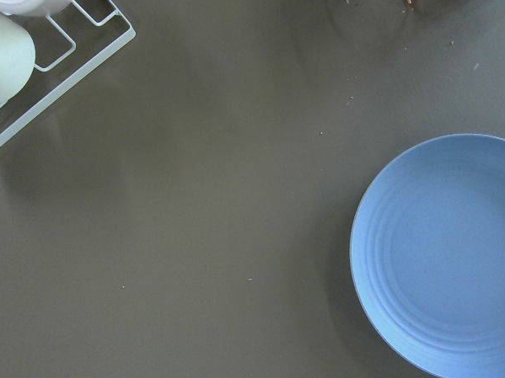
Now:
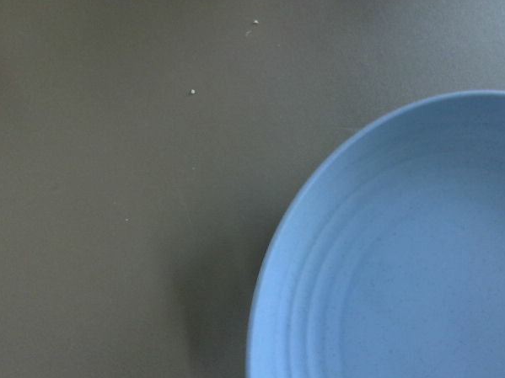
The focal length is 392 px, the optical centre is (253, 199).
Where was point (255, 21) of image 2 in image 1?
[351, 97]
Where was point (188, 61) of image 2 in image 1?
[318, 118]
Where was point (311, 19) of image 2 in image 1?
[379, 95]
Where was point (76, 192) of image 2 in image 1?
[269, 180]
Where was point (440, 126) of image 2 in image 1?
[443, 150]
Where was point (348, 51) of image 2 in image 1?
[399, 110]
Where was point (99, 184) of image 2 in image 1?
[279, 177]
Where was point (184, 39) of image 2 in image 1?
[316, 108]
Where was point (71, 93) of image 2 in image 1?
[266, 135]
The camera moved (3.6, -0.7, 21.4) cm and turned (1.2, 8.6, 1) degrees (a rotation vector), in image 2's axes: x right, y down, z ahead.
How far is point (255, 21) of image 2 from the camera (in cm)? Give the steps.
Same point in image 1: (351, 97)
Lens distortion: small
With the camera's turn undone = (351, 97) rotated by (-1.2, -8.6, -1) degrees = (288, 107)
Disparity in y = 107 − 21 = 86 px
Pixels from centre = 107 − 199 = -92 px
Depth = (focal length × move down − pixels from centre × move ahead) ÷ disparity = (392 × (-0.7) − (-92) × 21.4) ÷ 86 = (-274.4 − (-1968.8)) ÷ 86 = 1694.4 ÷ 86 = 19.7 cm
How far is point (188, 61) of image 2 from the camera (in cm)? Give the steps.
Same point in image 1: (318, 118)
Lens distortion: small
With the camera's turn undone = (318, 118) rotated by (-1.2, -8.6, -1) degrees = (257, 127)
Disparity in x = 257 − 188 = 69 px
Pixels from centre = 257 − 253 = 4 px
Depth = (focal length × move right − pixels from centre × move ahead) ÷ disparity = (392 × 3.6 − 4 × 21.4) ÷ 69 = (1411.2 − 85.6) ÷ 69 = 1325.6 ÷ 69 = 19.2 cm
